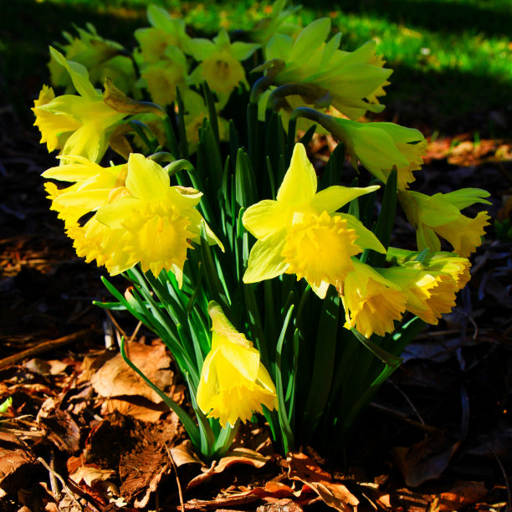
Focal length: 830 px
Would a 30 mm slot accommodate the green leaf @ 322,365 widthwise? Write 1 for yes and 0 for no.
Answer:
1
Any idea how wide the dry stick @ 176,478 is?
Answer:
2 mm
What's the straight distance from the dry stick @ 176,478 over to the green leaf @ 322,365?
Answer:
117 mm
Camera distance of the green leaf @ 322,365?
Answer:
472 mm
